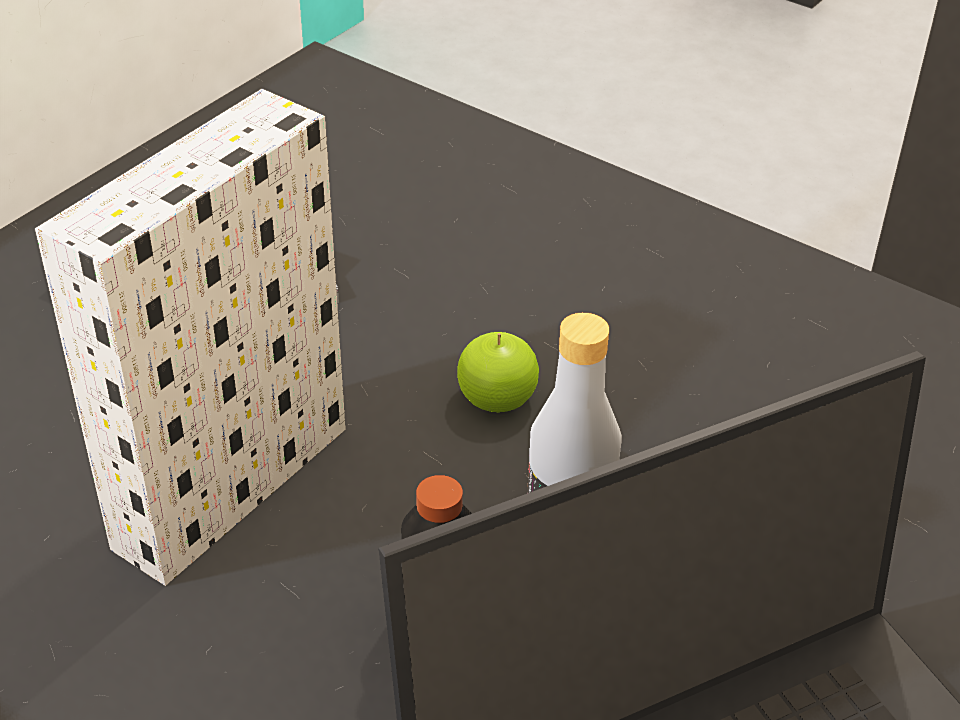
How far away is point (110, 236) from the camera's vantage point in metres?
0.863

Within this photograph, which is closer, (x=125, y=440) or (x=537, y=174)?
(x=125, y=440)

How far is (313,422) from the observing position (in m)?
1.113

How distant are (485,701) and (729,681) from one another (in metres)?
0.194

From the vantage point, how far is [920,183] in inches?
97.75

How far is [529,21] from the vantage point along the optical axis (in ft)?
11.617

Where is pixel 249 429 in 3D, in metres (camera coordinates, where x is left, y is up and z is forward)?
(0.165, -0.050, 1.044)

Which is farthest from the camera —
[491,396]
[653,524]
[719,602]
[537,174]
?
[537,174]

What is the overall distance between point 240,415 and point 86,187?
0.472 m

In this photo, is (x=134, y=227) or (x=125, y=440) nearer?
(x=134, y=227)

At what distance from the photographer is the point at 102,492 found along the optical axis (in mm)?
1016

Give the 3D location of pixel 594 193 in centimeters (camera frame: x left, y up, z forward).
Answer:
(-11.0, 16.0, 140.4)

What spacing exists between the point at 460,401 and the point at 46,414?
331 mm

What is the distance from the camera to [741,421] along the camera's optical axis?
84.3 centimetres

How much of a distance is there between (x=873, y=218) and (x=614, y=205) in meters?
1.713

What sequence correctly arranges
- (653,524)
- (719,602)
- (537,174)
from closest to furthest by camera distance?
1. (653,524)
2. (719,602)
3. (537,174)

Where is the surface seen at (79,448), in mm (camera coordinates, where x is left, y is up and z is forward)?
(312, -69, 1139)

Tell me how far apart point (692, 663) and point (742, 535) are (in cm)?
10.2

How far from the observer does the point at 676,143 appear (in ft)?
10.346

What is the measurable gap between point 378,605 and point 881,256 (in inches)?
71.12

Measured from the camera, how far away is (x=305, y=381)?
108.0 cm

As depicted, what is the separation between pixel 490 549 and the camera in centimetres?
79.8
